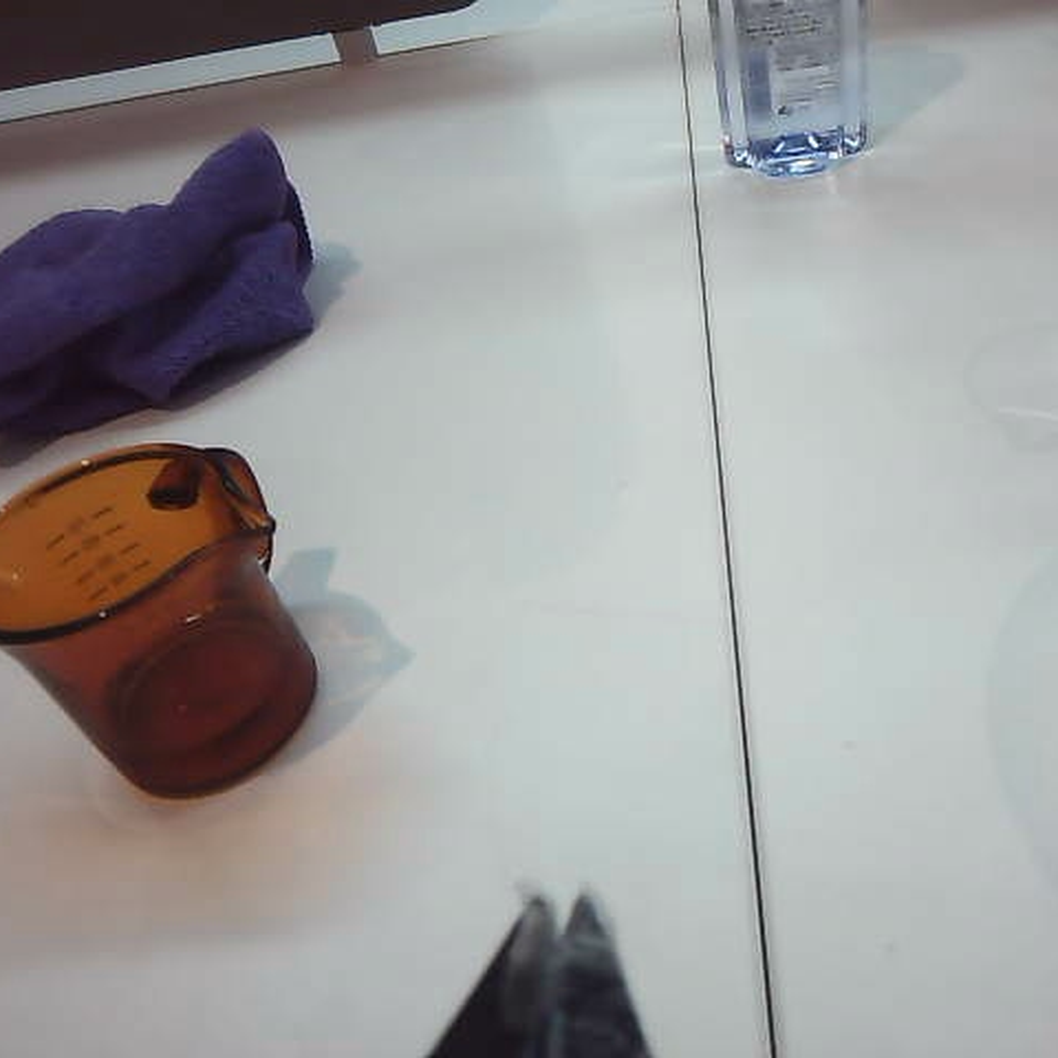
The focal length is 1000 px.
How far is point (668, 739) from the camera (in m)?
0.224
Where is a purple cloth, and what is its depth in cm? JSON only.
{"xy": [100, 314], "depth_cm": 33.9}
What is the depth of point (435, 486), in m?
0.305
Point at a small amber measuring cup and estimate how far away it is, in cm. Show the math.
Location: (120, 574)
Opposite edges: (34, 485), (300, 720)
Span in pixels = sqrt((300 - 34)^2 + (720 - 485)^2) = 355 px
Real span ≈ 8.0 cm
Depth = focal length * real span / span in pixels = 1000 * 8.0 / 355 = 22.5 cm
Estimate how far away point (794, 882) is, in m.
0.195
